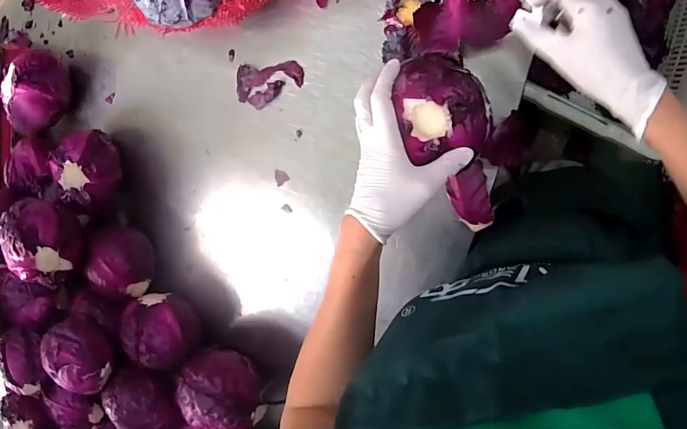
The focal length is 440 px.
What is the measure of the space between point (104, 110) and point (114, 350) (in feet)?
1.157

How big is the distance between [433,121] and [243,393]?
395 millimetres

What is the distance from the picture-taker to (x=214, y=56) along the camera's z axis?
507 mm

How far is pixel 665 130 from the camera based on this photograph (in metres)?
0.263

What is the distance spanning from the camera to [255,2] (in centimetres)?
42.3

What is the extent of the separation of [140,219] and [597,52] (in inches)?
24.12

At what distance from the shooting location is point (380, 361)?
299 mm

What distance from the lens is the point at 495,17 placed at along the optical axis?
38.5 cm

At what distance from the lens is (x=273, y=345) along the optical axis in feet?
1.937

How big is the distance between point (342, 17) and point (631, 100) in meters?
0.321

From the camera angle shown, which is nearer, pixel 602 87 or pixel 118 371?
pixel 602 87

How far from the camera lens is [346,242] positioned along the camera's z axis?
0.363 m

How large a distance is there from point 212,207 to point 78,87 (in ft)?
1.031

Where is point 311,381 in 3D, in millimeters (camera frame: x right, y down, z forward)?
(-28, 150, 367)

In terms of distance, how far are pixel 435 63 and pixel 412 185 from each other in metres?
0.112

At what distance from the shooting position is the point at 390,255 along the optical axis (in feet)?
1.653

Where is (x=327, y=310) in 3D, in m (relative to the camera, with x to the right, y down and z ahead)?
(-0.014, 0.084, 0.374)

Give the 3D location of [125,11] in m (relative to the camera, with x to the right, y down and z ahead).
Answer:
(-0.292, -0.258, 0.477)

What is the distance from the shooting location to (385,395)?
0.870ft
